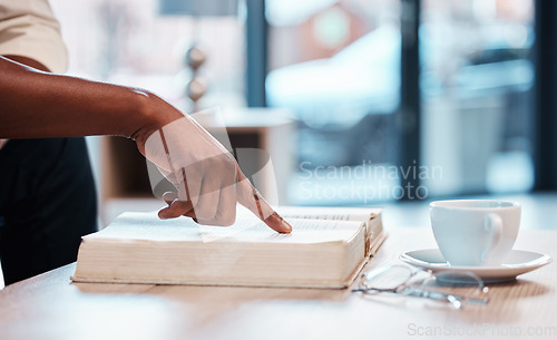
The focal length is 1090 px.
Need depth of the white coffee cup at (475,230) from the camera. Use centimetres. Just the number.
106.0
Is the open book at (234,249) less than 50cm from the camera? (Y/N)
N
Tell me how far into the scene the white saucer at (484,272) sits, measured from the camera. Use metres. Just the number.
1.037
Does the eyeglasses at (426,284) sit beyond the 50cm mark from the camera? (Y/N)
Y
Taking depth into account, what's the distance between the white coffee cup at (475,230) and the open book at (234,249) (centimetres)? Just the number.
23.6
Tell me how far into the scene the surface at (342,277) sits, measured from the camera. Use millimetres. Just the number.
1044
